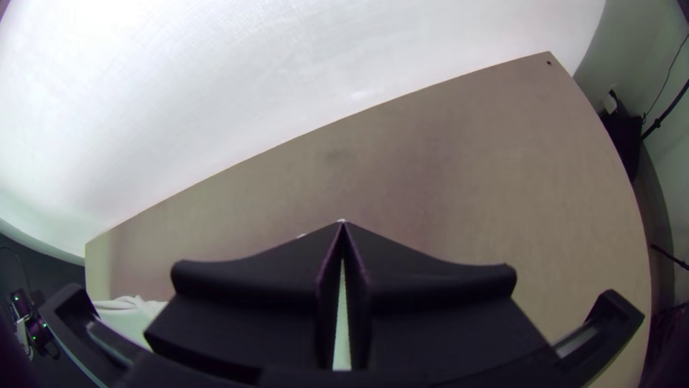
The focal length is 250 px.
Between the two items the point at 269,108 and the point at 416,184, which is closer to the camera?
the point at 416,184

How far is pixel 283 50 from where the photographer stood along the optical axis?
8.40 inches

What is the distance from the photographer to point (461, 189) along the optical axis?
0.649 feet

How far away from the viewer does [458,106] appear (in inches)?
8.96

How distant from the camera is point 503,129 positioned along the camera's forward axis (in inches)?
8.00

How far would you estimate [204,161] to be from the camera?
0.995 ft

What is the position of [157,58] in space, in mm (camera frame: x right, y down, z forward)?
(-177, -100, 169)

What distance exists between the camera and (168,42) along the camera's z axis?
0.530 feet

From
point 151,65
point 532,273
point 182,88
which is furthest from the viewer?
point 182,88

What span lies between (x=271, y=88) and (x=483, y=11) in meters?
0.259

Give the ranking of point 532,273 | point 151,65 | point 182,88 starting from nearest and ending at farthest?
point 532,273
point 151,65
point 182,88

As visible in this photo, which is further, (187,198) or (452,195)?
(187,198)

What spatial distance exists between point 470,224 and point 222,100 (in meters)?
0.273

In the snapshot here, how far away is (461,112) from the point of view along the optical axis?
22.4 centimetres

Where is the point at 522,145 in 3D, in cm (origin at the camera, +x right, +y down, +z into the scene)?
(17.2, -1.8, 19.1)

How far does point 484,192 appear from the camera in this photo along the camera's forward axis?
190 mm

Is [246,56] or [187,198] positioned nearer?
[246,56]

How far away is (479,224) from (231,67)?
270 millimetres

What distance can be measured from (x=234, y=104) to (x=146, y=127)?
0.410ft

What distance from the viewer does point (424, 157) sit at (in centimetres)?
22.0

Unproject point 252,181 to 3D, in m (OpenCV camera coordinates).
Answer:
(-0.105, 0.020, 0.271)

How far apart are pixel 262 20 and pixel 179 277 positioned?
210 millimetres

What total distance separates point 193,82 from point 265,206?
15.3cm
